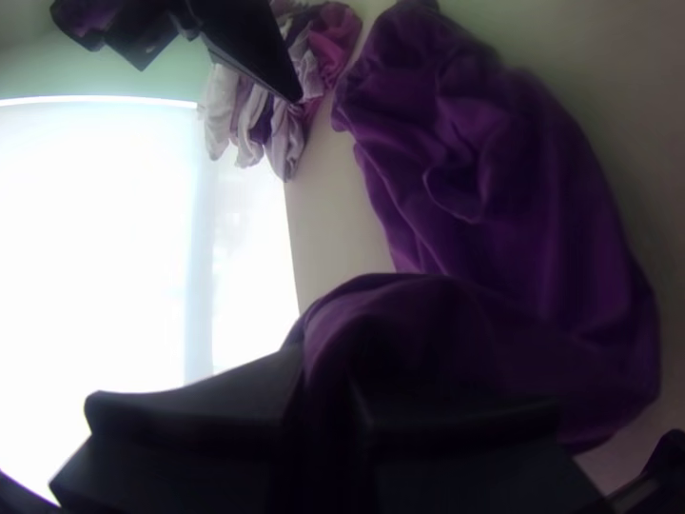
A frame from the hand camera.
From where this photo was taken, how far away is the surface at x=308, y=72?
Depth: 17.0 inches.
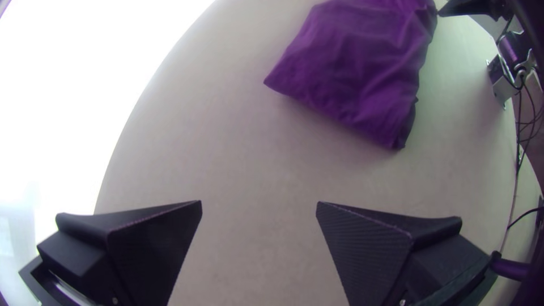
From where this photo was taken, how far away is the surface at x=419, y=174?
Depth: 7.0 inches.
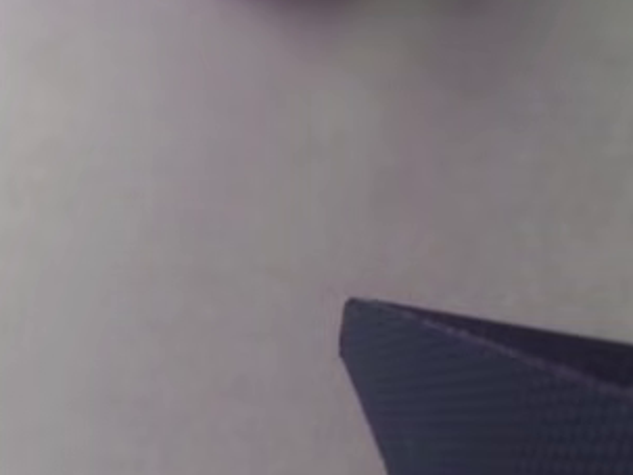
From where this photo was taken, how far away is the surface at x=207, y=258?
Depth: 9.7 inches.
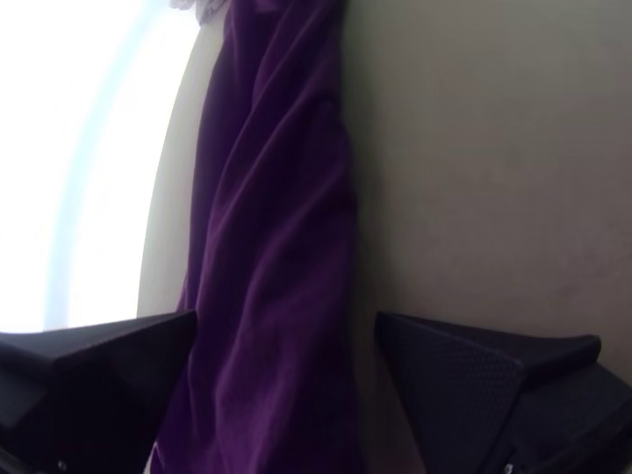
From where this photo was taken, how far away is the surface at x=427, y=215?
Depth: 4.3 inches.
